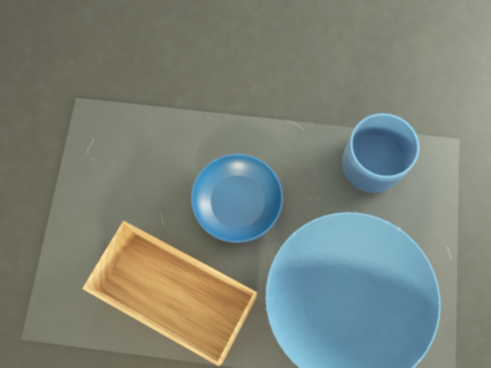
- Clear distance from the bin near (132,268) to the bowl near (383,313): 0.9 cm
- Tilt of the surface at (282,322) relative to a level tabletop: 54 deg
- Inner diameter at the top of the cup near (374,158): 6.4 cm
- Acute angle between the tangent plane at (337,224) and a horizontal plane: 73 deg
